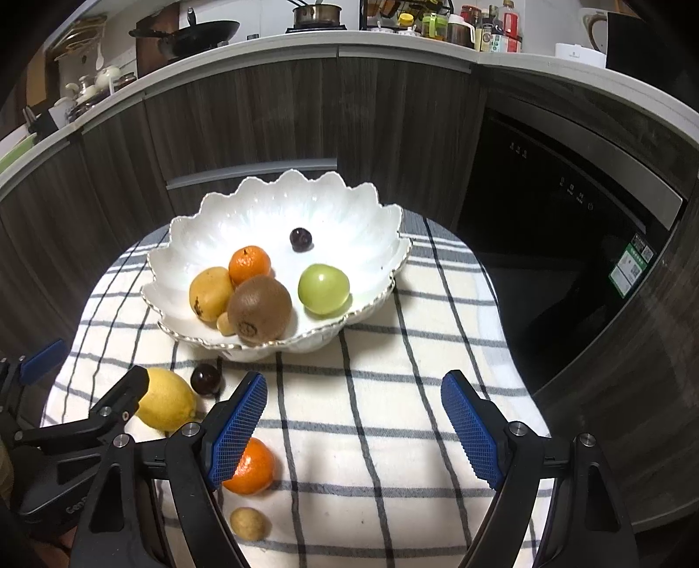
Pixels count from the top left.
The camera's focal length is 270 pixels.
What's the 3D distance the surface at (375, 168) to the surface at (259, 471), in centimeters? 78.4
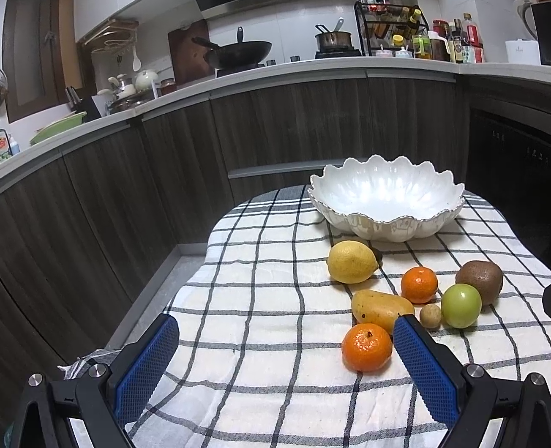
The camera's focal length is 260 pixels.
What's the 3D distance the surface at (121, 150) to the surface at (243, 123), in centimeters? 52.3
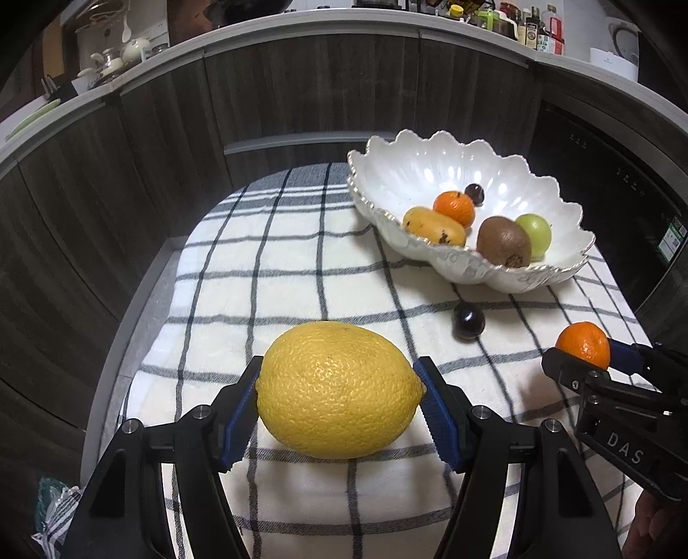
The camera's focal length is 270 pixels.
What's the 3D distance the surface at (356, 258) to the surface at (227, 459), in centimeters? 21.7
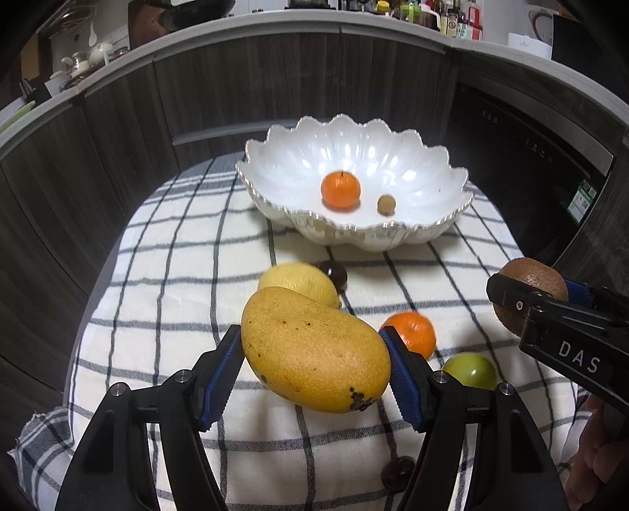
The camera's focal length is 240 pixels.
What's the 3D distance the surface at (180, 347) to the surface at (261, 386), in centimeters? 8.1
